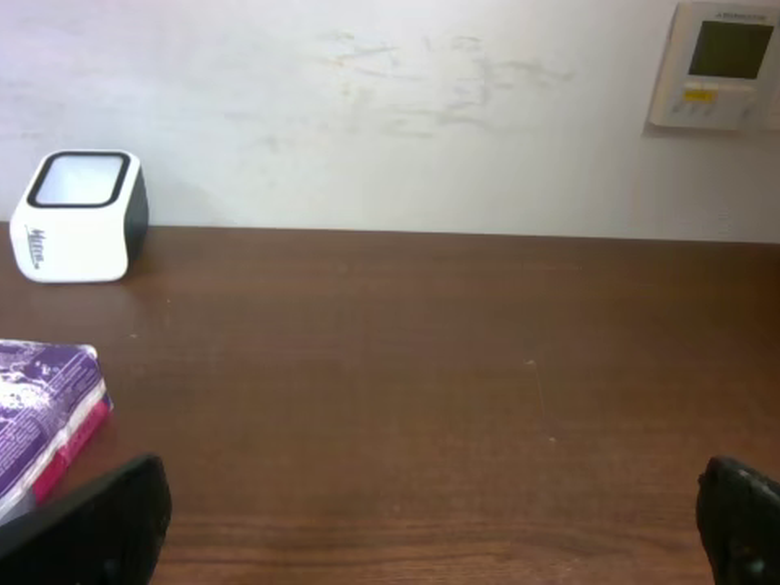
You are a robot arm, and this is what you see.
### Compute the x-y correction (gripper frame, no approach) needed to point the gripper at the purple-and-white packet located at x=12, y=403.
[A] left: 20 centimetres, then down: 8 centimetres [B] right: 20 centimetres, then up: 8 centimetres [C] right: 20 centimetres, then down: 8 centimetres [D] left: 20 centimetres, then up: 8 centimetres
[A] left: 20 centimetres, then down: 8 centimetres

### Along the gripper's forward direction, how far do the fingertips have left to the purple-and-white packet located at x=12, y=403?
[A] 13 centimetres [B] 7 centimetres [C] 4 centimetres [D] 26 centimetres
[A] 13 centimetres

